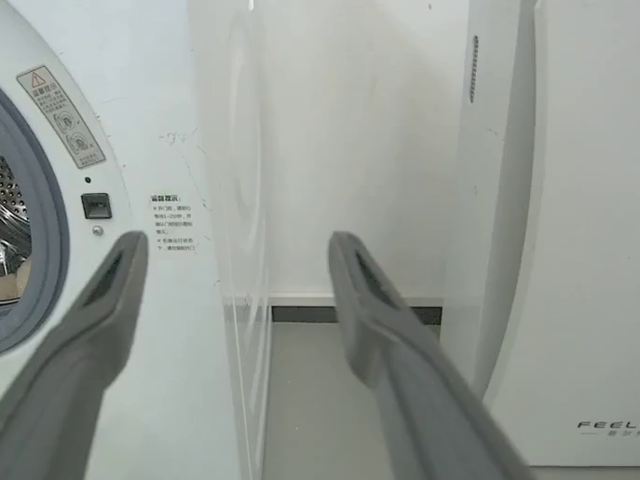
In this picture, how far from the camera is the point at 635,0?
roughly 43.1 centimeters

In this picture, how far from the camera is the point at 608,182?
roughly 50.0 centimeters

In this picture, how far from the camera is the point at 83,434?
roughly 6.7 centimeters

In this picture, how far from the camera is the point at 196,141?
roughly 30.8 centimeters

